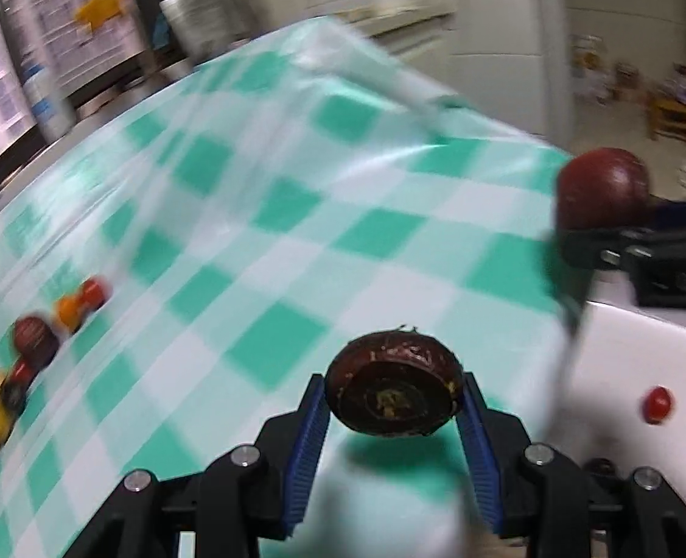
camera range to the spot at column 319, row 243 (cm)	29.3
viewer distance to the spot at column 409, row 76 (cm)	32.0
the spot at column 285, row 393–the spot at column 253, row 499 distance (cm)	13.3
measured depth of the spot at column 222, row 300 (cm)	28.4
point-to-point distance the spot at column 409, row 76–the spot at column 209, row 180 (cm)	22.3
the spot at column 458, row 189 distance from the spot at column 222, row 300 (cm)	20.7
